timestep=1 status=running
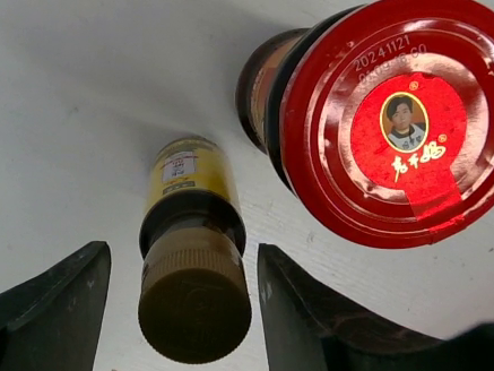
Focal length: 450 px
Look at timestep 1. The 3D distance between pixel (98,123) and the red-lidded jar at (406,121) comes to 170 mm.
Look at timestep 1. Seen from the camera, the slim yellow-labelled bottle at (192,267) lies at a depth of 103 mm.
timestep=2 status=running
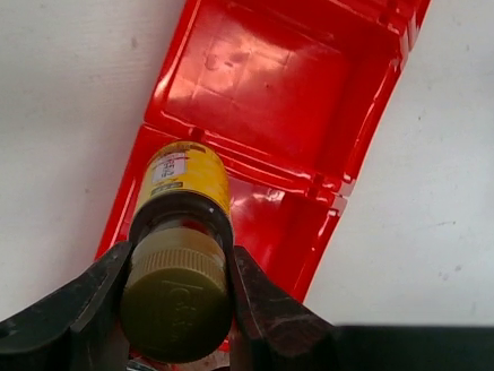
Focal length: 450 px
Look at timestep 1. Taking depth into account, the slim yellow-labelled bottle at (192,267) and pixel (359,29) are 72 mm apart.
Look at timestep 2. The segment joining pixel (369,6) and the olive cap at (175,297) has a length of 255 mm.
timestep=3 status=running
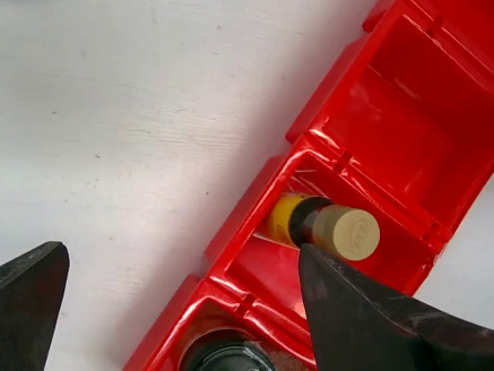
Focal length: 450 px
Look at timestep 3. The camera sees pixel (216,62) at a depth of 374 mm.
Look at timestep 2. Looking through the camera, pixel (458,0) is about 404 mm away.
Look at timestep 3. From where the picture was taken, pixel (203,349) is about 271 mm away.
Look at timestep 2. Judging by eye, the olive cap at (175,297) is 106 mm from the camera.
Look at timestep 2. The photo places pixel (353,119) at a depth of 360 mm.
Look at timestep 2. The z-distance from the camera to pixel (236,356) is 105 mm.
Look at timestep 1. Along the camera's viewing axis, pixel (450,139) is 123 mm out.
